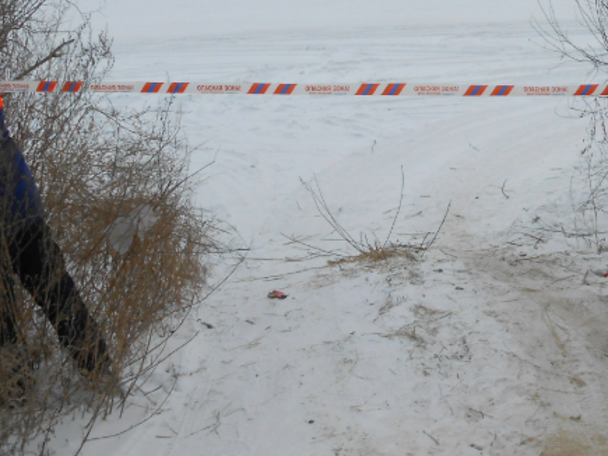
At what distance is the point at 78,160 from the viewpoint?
548cm

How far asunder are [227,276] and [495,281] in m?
1.99

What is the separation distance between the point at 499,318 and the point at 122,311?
2.21 meters

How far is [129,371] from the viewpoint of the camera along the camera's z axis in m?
4.69

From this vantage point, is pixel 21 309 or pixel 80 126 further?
pixel 80 126

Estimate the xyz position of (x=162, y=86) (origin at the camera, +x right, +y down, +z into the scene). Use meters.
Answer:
(-1.16, -1.19, 6.82)

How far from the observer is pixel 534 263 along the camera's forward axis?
566 centimetres

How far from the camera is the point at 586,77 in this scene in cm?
1269

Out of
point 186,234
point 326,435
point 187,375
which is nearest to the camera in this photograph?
point 326,435

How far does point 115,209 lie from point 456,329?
2.13 meters

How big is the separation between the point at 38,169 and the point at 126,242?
1.00 meters

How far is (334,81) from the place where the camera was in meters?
13.5

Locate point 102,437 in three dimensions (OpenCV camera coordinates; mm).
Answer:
(-975, 1025, 4222)

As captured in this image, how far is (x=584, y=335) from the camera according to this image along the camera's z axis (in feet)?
15.1

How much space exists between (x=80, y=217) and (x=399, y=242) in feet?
8.07

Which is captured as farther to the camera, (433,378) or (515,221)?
(515,221)

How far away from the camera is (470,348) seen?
4.57 metres

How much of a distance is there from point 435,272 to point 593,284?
43.3 inches

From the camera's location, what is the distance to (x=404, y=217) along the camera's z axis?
22.8 feet

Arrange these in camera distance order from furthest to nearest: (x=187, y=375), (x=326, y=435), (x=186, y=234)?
1. (x=186, y=234)
2. (x=187, y=375)
3. (x=326, y=435)

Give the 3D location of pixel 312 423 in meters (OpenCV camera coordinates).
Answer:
(0.05, 0.97, 4.13)

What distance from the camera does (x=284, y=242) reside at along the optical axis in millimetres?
6780
